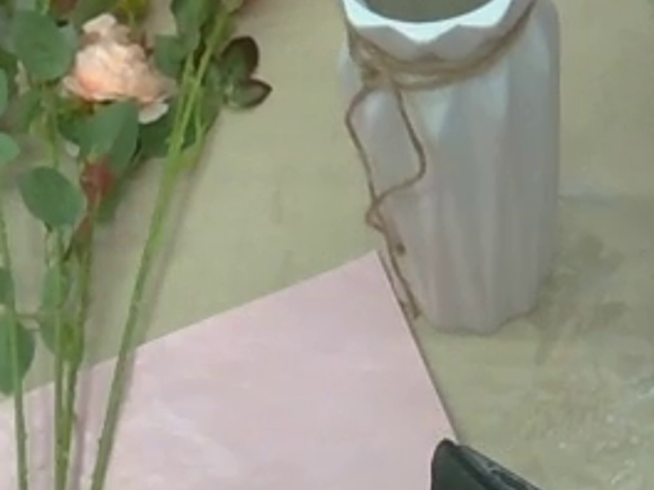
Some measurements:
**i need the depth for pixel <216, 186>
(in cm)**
From the viewpoint of this photo, pixel <216, 186> is 58.2 cm away.

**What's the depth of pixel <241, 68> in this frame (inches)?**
Looking through the camera, pixel <241, 68> is about 23.9 in away.

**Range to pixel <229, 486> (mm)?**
The camera sees pixel <229, 486> at a depth of 499 mm.

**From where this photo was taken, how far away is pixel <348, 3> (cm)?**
Looking through the camera, pixel <348, 3> is about 31.9 cm away.

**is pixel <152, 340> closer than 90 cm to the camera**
yes

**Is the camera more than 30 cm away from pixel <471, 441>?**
yes

